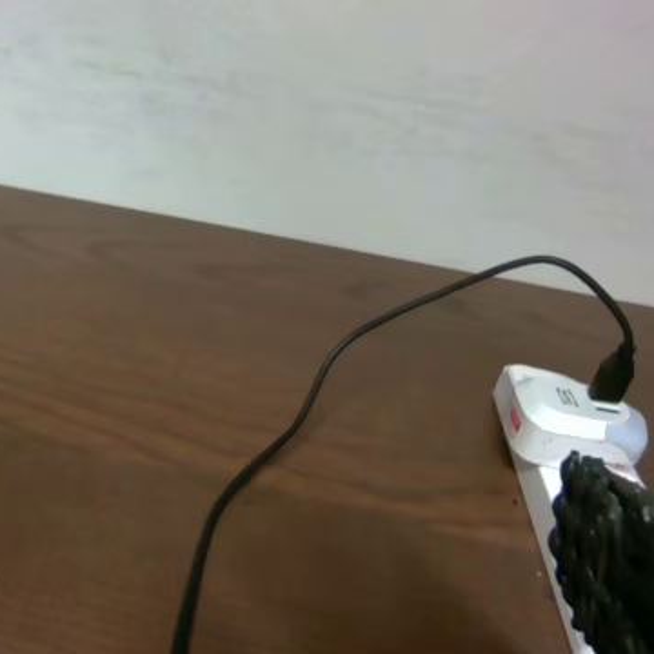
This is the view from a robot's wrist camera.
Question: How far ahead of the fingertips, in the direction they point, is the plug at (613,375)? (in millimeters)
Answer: Approx. 215 millimetres.

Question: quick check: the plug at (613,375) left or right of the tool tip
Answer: Right.

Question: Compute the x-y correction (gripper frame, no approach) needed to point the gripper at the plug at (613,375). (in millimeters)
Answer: Right: 204 millimetres / down: 90 millimetres.

